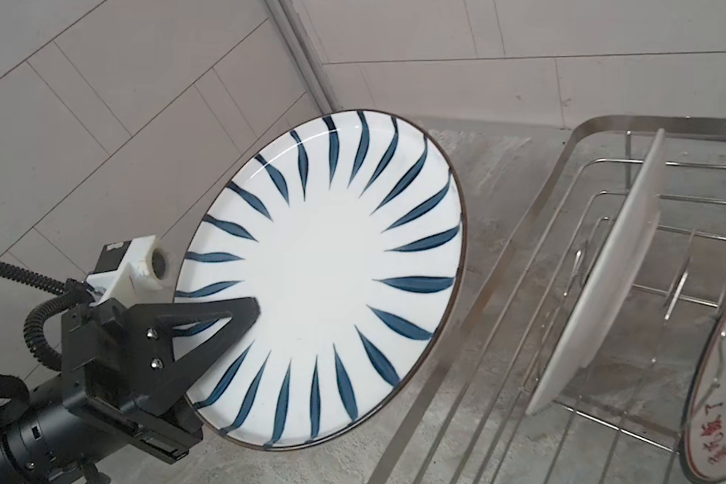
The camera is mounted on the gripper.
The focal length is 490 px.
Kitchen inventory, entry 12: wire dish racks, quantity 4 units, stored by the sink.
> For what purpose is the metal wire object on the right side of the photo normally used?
Holding and drying dishes
> Quick one: the plain plate at (609, 271) or the striped plate at (334, 278), which is farther out from the camera?
the striped plate
> Width of the striped plate at (334, 278) please.
20.6 centimetres
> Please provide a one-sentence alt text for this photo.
A black robotic gripper holds a white plate with blue stripes beside a metal dish rack.
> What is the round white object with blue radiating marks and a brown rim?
A decorated plate
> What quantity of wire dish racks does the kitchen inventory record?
The inventory records a quantity of 4 units.
